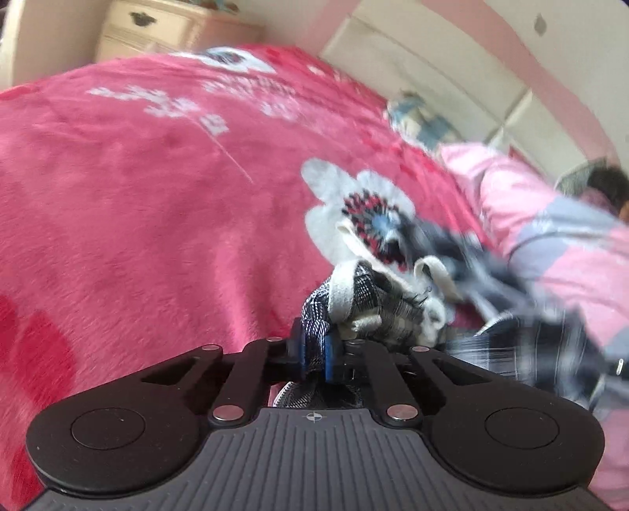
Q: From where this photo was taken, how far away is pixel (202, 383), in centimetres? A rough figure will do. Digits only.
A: 7
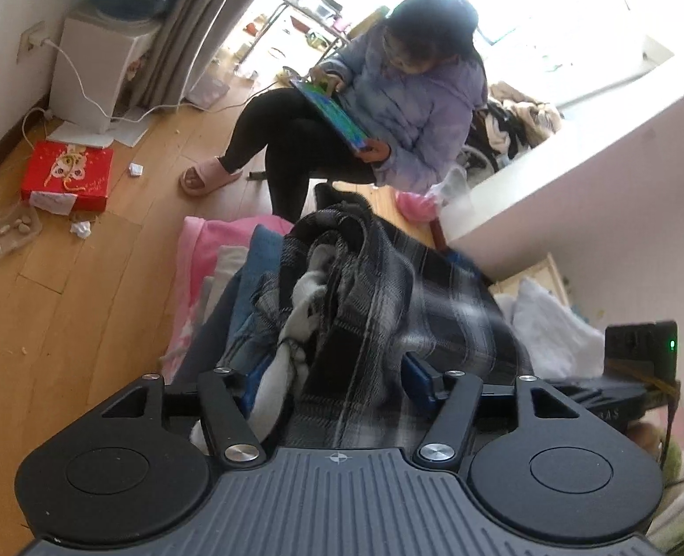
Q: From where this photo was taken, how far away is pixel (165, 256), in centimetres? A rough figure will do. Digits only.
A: 70
